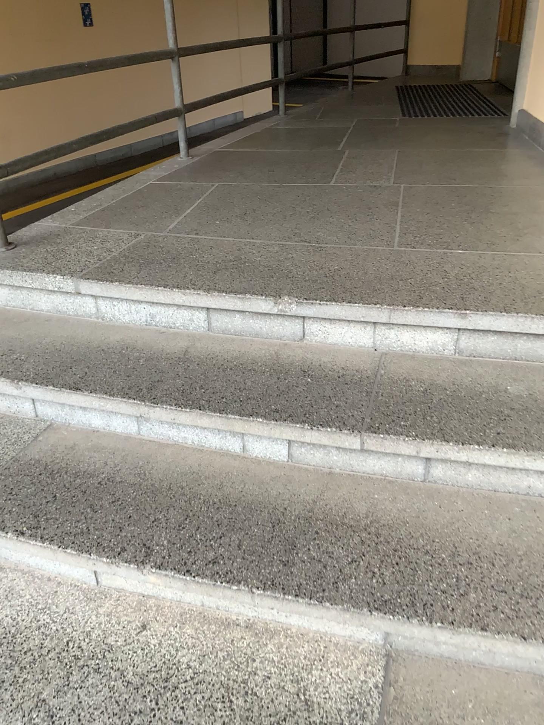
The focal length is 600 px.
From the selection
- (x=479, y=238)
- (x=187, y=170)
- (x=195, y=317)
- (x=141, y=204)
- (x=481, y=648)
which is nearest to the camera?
(x=481, y=648)

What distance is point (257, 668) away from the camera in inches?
44.1

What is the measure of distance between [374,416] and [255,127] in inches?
115

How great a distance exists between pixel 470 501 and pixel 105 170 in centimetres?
196

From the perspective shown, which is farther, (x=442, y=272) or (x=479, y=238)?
(x=479, y=238)

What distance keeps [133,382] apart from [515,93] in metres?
2.93

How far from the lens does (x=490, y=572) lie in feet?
3.66

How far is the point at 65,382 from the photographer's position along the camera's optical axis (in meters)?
1.51

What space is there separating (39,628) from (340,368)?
865 millimetres

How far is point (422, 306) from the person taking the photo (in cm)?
145

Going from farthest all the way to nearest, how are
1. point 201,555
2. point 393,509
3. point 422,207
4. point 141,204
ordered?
1. point 141,204
2. point 422,207
3. point 393,509
4. point 201,555

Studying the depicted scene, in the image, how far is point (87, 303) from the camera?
5.74ft

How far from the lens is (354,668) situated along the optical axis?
1.11 m

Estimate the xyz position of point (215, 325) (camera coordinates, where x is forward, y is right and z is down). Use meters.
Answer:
(1.66, -0.15, -0.08)

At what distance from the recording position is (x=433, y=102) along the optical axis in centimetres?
460

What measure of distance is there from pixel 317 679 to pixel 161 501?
0.47 m

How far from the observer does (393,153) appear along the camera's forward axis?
2.98m

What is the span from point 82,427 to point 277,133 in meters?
2.58

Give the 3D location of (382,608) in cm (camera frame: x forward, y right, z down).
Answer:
(107, 20, 45)

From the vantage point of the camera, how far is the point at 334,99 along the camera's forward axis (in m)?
4.89

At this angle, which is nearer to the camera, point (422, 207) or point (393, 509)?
point (393, 509)

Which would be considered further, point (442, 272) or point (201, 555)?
point (442, 272)

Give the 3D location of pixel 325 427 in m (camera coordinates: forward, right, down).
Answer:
(1.30, 0.12, 0.16)
